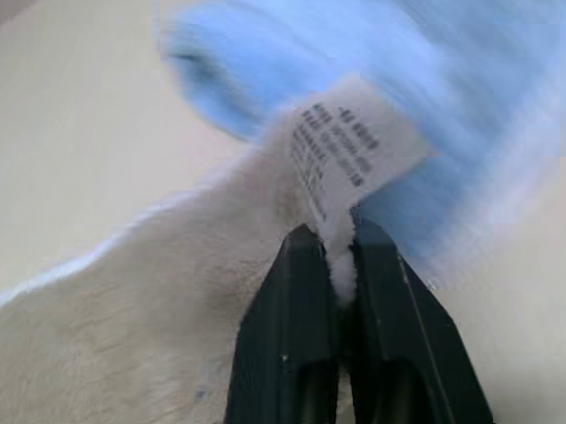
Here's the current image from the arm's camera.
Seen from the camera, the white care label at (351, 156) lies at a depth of 84 millimetres.
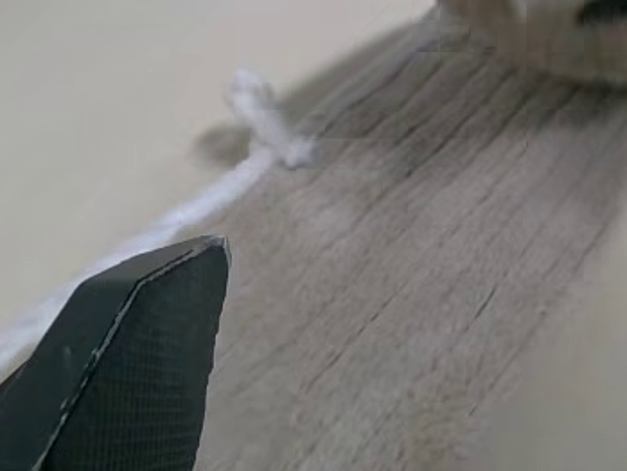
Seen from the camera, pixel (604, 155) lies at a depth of 213 millimetres.
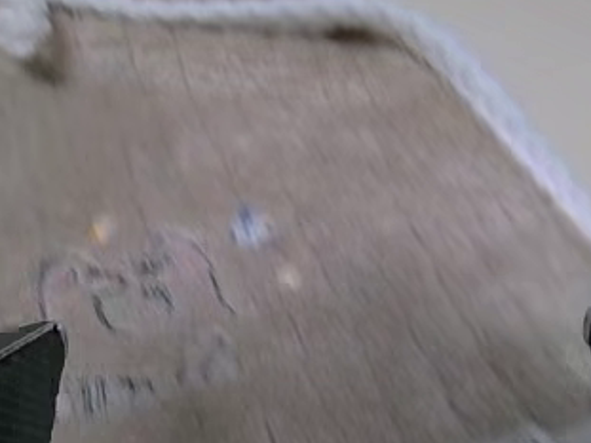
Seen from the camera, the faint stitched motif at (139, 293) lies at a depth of 162 millimetres.
